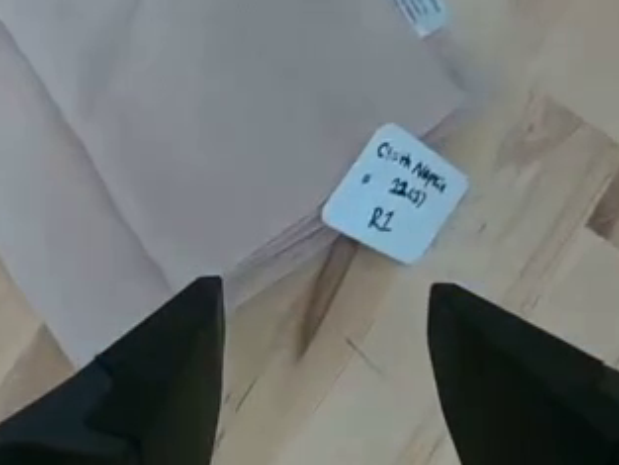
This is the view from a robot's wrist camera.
Prompt: Which is at a greater distance from the camera, pixel (x=113, y=190) or pixel (x=515, y=335)?
Options: pixel (x=515, y=335) | pixel (x=113, y=190)
Response: pixel (x=113, y=190)

Prompt: Which is at a greater distance from the camera, pixel (x=111, y=456) or pixel (x=99, y=224)?
Options: pixel (x=99, y=224) | pixel (x=111, y=456)
Response: pixel (x=99, y=224)

Prompt: What's the depth of pixel (x=534, y=153) in this frame?
Options: 365mm | 225mm
Response: 225mm

Prompt: Depth to pixel (x=64, y=246), please.
Options: 300mm | 205mm | 139mm | 441mm
Response: 205mm

Prompt: How far does pixel (x=64, y=246) sit from pixel (x=111, y=456)?
Options: 166mm | 103mm
Response: 166mm

Prompt: Tell me the distance from the viewpoint to pixel (x=303, y=246).
Options: 214mm | 399mm | 115mm
Response: 214mm

